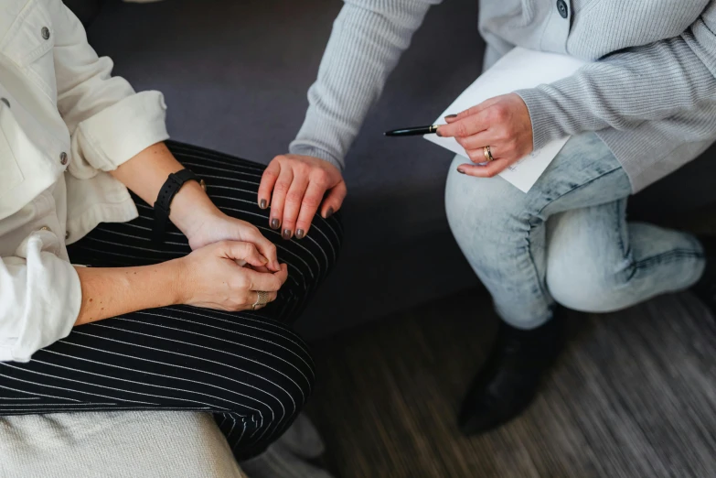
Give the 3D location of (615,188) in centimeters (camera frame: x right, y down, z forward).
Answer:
(40, -8, 99)

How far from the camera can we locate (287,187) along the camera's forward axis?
3.15 feet

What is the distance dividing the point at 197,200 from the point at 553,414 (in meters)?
0.84

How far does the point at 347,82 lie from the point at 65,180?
1.54 feet

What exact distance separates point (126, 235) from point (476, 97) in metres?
0.59

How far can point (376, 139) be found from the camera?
118 centimetres

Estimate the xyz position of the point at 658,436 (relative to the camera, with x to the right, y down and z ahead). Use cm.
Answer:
(60, 39, 125)

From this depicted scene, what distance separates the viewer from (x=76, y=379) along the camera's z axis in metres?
0.82

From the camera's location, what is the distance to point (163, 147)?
3.21ft

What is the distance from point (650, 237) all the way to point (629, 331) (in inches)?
13.3

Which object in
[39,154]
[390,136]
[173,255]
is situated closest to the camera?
[39,154]

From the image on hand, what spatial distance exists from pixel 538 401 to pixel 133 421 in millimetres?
815

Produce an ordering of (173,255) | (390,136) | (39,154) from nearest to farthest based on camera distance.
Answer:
1. (39,154)
2. (173,255)
3. (390,136)

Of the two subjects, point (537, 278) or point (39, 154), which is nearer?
point (39, 154)

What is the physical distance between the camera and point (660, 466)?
47.8 inches

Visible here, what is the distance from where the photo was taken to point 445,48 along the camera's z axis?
50.4 inches

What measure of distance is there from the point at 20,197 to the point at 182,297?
0.79 ft

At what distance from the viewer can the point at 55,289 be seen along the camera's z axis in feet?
2.49

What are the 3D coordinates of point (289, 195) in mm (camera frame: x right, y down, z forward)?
(-104, -66, 956)

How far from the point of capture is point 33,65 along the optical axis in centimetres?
83

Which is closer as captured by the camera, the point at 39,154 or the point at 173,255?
the point at 39,154

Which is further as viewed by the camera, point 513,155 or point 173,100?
point 173,100

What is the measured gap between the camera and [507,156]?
920 millimetres
